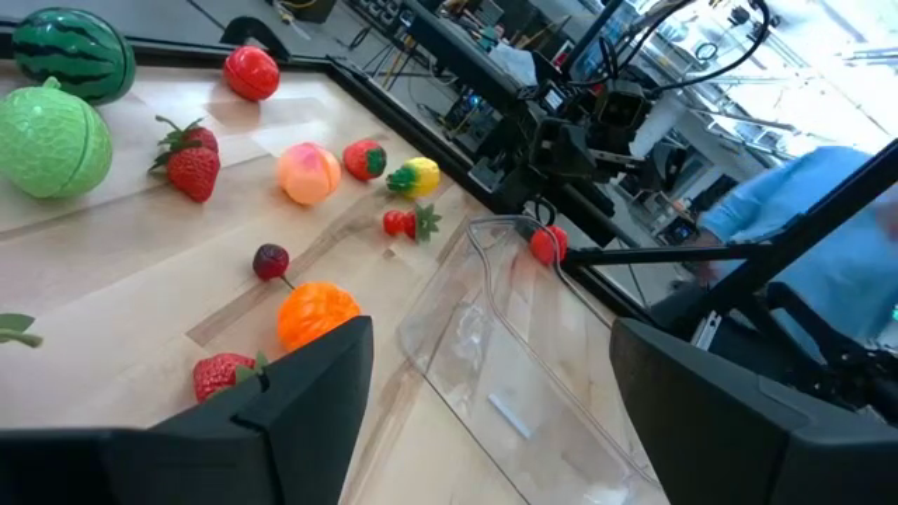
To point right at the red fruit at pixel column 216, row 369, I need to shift one hundred sixteen millimetres to the left and sixty-one millimetres down.
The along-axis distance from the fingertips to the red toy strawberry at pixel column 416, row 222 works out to two hundred ninety-one millimetres.
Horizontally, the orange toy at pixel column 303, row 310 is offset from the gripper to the left.
